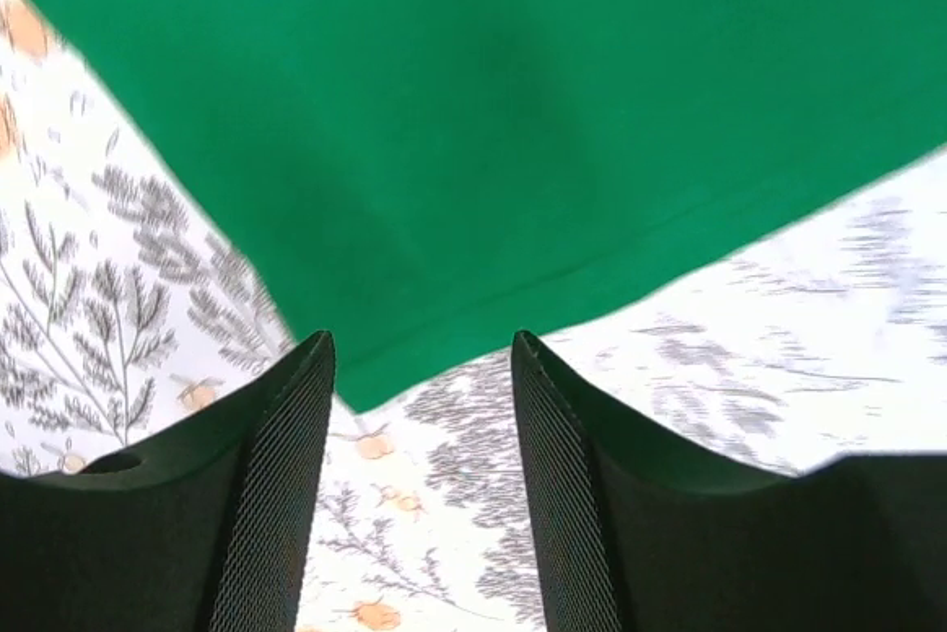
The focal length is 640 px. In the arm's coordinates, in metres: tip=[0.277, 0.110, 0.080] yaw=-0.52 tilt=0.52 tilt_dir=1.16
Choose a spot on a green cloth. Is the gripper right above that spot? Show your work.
Green cloth: pixel (475, 100)
Going straight down, the gripper lands at: (435, 251)
Offset right in the image ≈ 0.011 m
Offset up in the image ≈ 0.049 m
Image right, in the arm's axes = (cos(yaw), sin(yaw)) = (cos(-0.52), sin(-0.52)) = (0.868, -0.497)
Image up, in the arm's axes = (-sin(yaw), cos(yaw)) = (0.497, 0.868)
Move = offset right × image right + offset up × image up = 0.011 × (0.868, -0.497) + 0.049 × (0.497, 0.868) = (0.034, 0.037) m
Goal = tip + move = (0.277, 0.110) + (0.034, 0.037) = (0.311, 0.147) m
Length of the move = √(0.034² + 0.037²) = 0.050 m
Lined up (within 0.02 m)? 0.050 ≥ 0.02, so no
